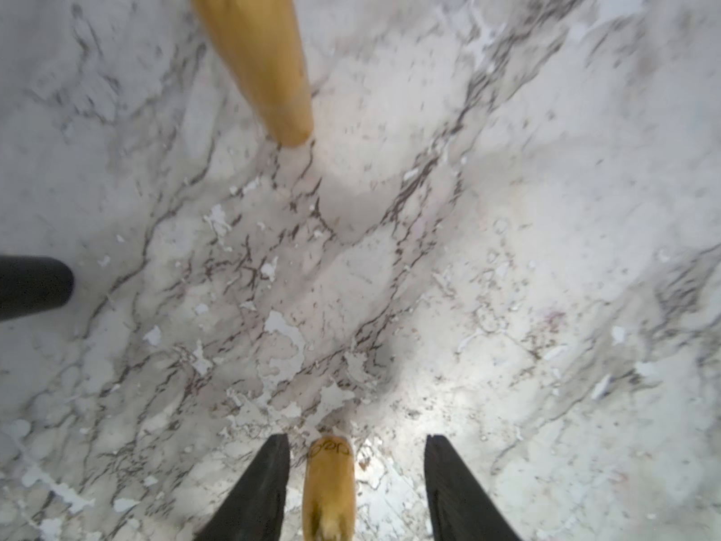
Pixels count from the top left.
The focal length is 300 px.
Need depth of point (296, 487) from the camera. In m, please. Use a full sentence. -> From where the picture was taken, point (296, 487) is about 0.121 m away.
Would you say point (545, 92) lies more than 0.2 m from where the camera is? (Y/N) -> N.
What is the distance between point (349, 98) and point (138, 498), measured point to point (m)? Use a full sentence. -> Between point (349, 98) and point (138, 498), the distance is 0.167 m.
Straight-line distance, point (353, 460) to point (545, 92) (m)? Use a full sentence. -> Point (353, 460) and point (545, 92) are 0.154 m apart.
